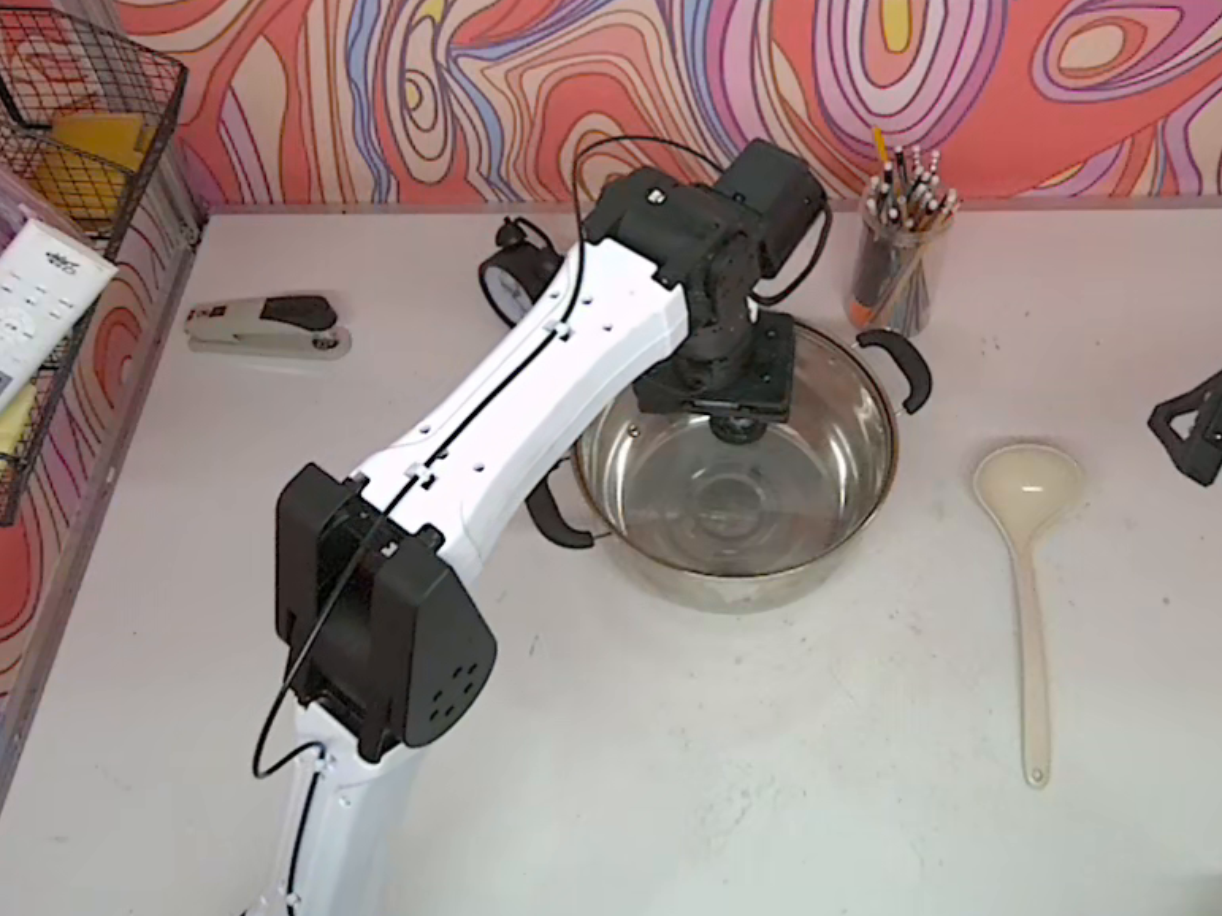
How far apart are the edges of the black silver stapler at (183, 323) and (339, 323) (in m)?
0.15
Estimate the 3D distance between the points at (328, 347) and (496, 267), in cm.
18.3
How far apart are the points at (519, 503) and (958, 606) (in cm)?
51.5
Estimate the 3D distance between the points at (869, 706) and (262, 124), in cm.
80.9
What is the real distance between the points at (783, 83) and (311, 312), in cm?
50.5
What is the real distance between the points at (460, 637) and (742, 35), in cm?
73.3
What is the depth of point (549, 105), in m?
1.17
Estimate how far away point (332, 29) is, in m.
1.10
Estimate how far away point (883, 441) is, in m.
0.91
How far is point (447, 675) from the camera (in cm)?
53.4
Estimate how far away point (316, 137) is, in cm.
119.5
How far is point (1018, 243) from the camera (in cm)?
122.6
